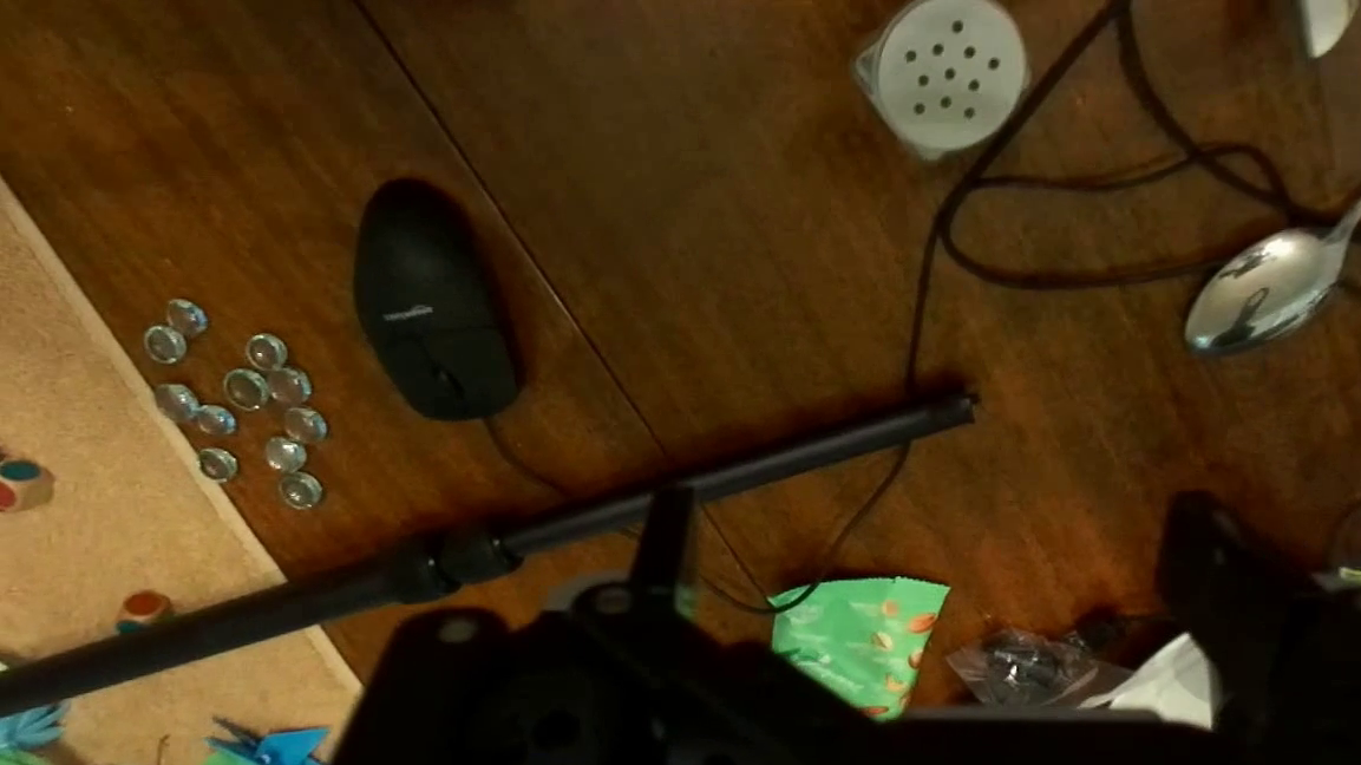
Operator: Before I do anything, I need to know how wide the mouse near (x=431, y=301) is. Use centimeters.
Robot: Approximately 6.1 centimeters.
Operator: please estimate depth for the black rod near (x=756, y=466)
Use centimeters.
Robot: About 38.3 centimeters from the camera.
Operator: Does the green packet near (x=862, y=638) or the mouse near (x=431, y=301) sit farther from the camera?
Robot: The green packet lies farther out.
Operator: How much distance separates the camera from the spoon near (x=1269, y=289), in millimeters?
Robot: Maybe 342 millimeters.
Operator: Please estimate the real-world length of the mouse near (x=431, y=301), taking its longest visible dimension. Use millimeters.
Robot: 105 millimeters or so.
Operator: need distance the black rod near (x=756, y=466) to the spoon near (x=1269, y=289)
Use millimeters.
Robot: 219 millimeters
